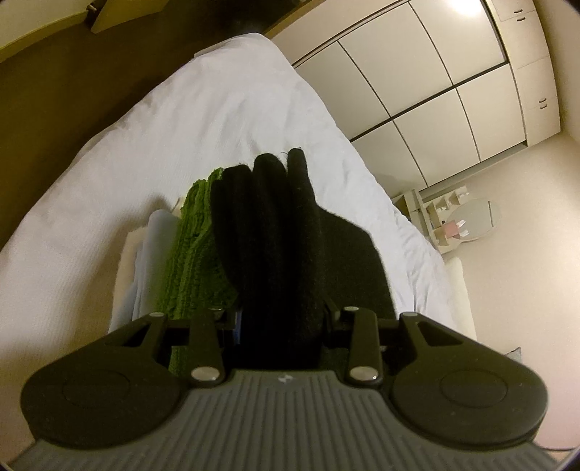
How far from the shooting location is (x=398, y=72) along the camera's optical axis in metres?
1.43

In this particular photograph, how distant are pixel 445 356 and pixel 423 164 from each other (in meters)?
2.35

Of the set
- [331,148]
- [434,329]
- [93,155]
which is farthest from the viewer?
[331,148]

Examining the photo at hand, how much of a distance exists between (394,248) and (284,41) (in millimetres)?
1325

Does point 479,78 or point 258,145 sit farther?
point 479,78

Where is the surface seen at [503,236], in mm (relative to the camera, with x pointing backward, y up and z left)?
(-1664, 21, -1723)

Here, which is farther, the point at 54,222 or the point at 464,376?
the point at 54,222

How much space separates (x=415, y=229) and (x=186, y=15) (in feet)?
7.22

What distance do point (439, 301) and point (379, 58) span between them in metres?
1.48

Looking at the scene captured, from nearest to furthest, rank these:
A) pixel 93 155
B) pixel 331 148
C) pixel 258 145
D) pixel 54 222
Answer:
pixel 54 222
pixel 93 155
pixel 258 145
pixel 331 148

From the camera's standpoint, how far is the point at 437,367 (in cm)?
5.9

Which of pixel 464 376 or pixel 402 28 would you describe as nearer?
pixel 464 376

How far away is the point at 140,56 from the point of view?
101.4 centimetres

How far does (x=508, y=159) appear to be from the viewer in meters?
1.81

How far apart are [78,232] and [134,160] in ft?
0.31

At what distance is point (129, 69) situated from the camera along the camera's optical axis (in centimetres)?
94.8

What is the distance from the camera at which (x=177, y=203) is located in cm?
25.6

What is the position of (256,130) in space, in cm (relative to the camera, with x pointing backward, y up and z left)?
(-44.1, 18.6, 5.3)

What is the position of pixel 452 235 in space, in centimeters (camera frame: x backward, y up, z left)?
(-194.4, 3.1, -136.5)

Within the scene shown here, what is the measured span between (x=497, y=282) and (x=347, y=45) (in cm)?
194.3

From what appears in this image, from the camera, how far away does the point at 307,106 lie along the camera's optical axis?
0.75 m

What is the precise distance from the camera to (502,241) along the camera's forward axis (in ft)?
5.44

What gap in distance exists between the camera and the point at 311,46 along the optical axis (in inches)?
52.75
